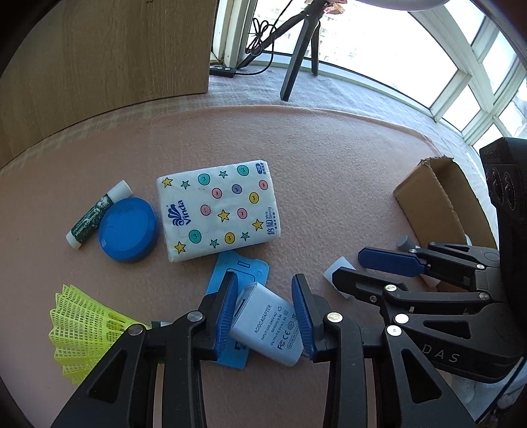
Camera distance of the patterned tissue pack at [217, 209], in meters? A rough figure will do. 0.12 m
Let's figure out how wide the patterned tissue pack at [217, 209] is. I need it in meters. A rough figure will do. 0.07 m
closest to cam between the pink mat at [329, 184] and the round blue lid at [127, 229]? The round blue lid
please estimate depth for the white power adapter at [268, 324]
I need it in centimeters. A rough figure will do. 10 cm
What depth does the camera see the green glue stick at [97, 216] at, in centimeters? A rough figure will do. 12 cm
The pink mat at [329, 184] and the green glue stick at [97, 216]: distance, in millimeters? 212 mm
